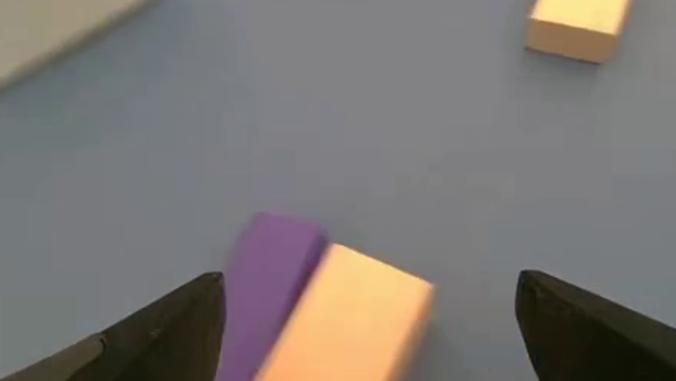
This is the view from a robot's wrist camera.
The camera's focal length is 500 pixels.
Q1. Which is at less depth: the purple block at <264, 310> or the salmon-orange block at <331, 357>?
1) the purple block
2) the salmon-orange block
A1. 2

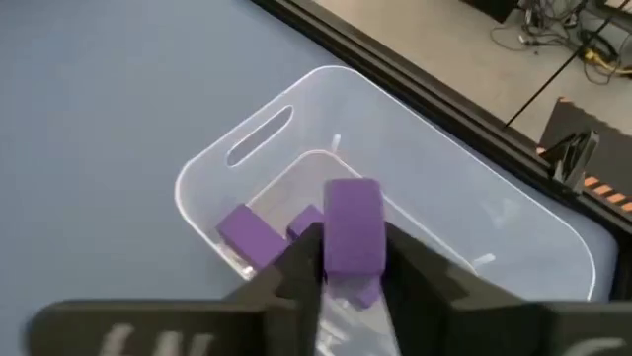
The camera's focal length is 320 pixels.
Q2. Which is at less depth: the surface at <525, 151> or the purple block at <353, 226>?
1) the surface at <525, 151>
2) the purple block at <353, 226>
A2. 2

